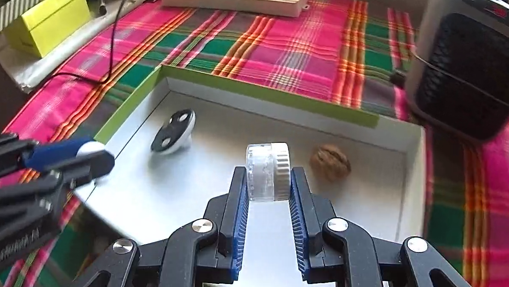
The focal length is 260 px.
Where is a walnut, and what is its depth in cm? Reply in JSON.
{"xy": [330, 162], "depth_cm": 17.1}
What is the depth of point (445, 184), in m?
0.175
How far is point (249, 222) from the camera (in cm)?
16.6
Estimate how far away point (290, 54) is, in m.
0.296
